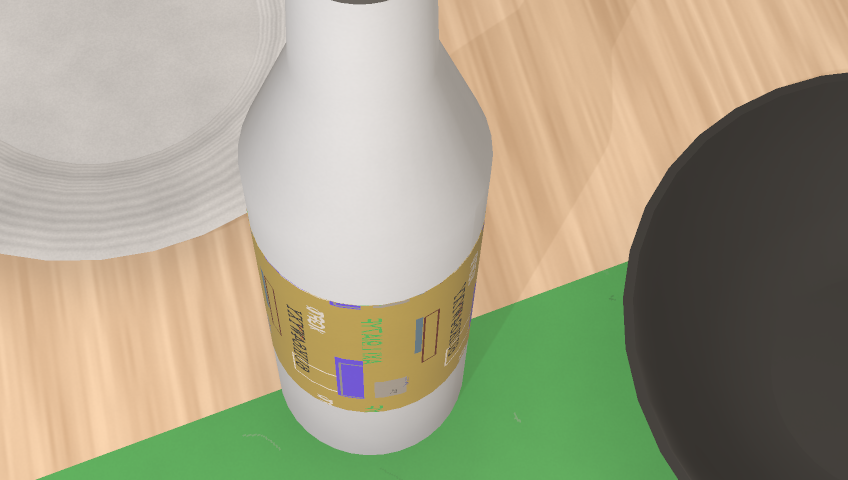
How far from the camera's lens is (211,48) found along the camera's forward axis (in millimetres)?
493

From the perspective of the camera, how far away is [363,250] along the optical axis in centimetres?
30.3

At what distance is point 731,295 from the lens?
0.447 meters

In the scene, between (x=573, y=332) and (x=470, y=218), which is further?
(x=573, y=332)

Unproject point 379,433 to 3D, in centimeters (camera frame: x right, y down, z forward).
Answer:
(-1.3, 5.9, 41.1)

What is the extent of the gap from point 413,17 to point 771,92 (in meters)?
0.216

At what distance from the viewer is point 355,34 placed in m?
0.254

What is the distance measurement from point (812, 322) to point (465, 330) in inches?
5.24

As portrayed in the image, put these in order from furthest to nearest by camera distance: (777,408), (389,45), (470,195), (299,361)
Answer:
(777,408) → (299,361) → (470,195) → (389,45)

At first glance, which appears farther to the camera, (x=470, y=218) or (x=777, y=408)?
(x=777, y=408)

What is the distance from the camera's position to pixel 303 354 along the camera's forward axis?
1.208 feet

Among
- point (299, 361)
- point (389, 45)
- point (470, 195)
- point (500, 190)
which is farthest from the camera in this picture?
point (500, 190)

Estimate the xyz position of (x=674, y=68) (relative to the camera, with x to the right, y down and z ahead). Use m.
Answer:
(0.092, -0.063, 0.499)

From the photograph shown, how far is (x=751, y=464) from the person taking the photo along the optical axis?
421 mm

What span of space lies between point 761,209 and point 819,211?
22 millimetres

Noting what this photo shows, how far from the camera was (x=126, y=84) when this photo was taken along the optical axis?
0.485 m

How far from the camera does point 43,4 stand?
0.500m

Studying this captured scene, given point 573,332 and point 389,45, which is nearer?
point 389,45

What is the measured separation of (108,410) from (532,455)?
136mm

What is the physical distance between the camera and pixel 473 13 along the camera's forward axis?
508 mm

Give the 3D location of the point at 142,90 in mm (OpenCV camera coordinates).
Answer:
(-100, -53, 484)
